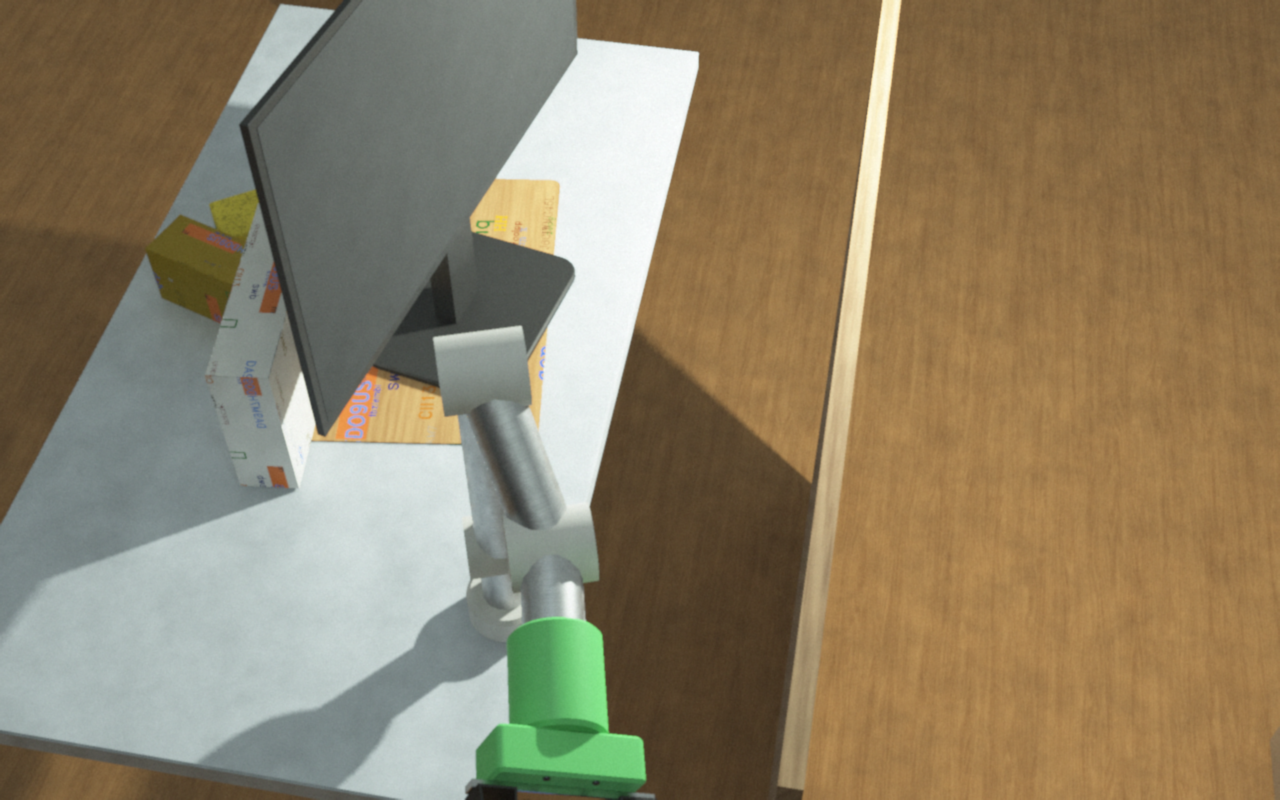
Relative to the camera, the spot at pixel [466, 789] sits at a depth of 3.2 feet.
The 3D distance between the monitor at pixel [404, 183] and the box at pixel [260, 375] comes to 0.7 feet.
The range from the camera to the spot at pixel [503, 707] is 4.6 feet.
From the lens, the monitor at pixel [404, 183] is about 4.7 feet away.
